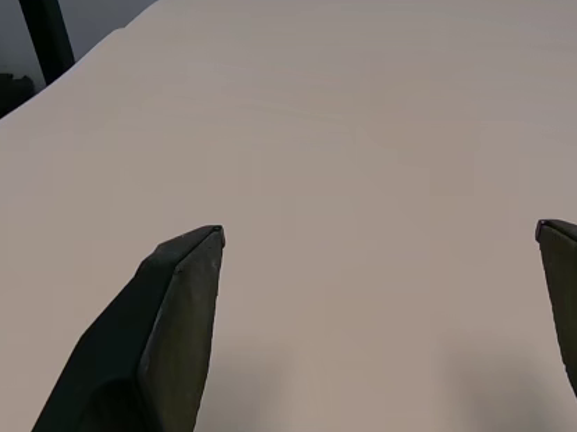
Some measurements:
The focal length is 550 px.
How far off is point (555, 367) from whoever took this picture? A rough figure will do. 16 centimetres
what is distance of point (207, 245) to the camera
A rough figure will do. 11 centimetres
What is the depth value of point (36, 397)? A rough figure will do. 16 centimetres
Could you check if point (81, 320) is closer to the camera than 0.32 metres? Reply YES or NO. YES
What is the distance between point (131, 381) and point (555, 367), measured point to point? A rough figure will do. 13 centimetres
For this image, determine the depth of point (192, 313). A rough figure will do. 10 centimetres
